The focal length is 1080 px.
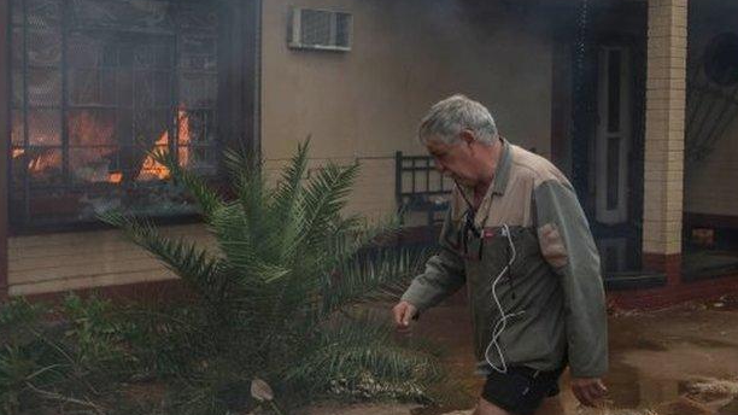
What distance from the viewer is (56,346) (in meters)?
5.75

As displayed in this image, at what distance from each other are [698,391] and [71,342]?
12.0ft

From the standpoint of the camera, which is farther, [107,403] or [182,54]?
[182,54]

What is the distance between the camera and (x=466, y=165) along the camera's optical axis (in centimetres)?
377

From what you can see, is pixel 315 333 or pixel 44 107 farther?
pixel 44 107

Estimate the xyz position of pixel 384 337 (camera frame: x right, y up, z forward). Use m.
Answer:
(0.08, -0.67, 5.65)

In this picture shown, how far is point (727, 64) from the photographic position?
12.0 metres

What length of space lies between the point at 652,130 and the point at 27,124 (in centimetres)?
499

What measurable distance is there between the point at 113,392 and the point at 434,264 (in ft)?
7.84

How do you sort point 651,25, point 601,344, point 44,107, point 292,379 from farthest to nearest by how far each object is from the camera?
1. point 651,25
2. point 44,107
3. point 292,379
4. point 601,344

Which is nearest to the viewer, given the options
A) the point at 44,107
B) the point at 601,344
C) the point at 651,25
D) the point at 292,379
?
the point at 601,344

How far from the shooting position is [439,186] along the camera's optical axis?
1025 centimetres

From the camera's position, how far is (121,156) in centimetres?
799

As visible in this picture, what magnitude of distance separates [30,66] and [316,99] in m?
2.56

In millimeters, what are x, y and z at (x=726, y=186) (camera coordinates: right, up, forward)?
(3951, 236, 11981)

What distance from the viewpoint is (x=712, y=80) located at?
12024 millimetres

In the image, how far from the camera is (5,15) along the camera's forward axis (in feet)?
23.6

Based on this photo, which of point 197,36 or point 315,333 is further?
point 197,36

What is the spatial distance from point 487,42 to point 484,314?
712 cm

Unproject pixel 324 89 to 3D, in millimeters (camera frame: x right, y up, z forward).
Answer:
(-378, 1010, 9227)

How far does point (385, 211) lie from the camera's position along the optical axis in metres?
9.79

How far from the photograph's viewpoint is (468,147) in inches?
148

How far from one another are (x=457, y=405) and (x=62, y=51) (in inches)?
151
